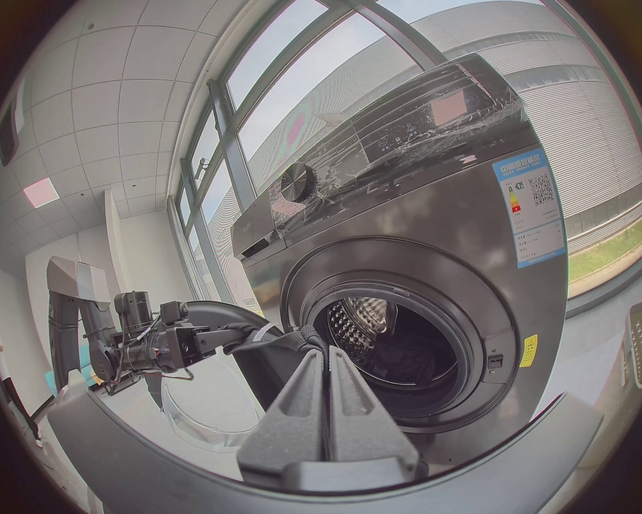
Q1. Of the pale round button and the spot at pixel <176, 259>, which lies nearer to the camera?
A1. Not in frame

